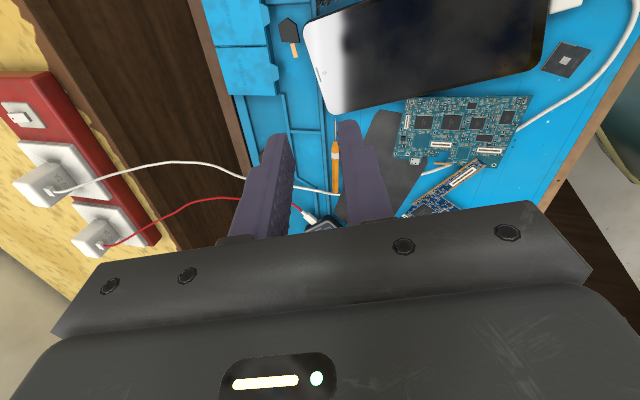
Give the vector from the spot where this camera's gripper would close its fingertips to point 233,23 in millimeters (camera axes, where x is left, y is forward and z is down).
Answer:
(65, 70, -108)

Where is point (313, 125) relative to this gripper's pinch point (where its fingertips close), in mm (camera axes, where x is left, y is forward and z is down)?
(4, 125, -43)

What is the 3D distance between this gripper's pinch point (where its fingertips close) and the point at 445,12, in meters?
0.13

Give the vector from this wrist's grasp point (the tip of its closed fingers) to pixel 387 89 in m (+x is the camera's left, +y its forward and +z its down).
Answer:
(-0.057, 0.075, -0.059)

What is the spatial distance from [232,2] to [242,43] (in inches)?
1.09

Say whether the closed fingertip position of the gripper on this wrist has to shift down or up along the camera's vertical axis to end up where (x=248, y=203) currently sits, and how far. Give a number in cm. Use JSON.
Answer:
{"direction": "down", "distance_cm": 3.2}

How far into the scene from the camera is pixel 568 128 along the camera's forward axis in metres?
0.22

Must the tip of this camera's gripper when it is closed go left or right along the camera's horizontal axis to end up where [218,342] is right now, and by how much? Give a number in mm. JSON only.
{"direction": "left", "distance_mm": 16}

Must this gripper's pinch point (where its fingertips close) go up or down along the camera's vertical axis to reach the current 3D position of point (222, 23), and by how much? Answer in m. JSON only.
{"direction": "up", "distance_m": 0.110}

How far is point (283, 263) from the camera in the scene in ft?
0.21

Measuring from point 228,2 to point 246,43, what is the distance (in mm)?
29

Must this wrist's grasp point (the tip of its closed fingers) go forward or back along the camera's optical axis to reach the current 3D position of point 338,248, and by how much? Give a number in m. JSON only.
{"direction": "back", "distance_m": 0.087}

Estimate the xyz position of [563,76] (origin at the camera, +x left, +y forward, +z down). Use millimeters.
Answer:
(-173, 199, -88)

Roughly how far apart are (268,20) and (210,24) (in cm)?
5.0

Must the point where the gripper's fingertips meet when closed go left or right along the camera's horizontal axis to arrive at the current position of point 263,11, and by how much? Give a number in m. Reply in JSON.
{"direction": "left", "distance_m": 0.040}

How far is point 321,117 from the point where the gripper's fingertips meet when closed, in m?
0.12

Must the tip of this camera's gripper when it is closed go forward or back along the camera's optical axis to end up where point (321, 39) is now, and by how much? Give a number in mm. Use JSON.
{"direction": "forward", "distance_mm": 61}

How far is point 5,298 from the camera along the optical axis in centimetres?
73.2

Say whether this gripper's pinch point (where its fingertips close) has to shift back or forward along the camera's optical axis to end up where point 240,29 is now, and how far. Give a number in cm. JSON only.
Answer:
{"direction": "forward", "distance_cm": 7.2}

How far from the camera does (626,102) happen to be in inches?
21.83
